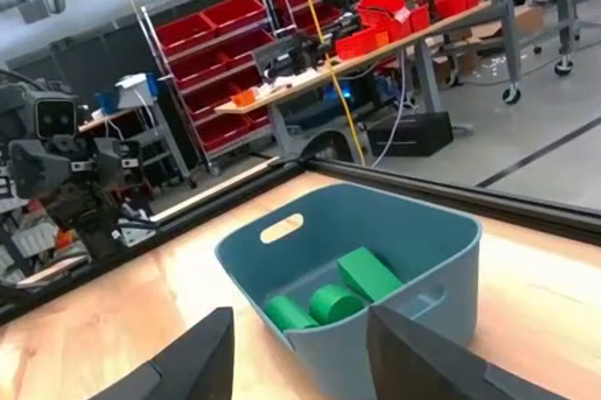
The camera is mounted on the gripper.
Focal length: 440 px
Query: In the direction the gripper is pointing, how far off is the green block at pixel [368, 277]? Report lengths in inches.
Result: 9.7 in
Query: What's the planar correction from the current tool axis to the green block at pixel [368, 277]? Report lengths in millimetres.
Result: 84 mm to the right / 100 mm down
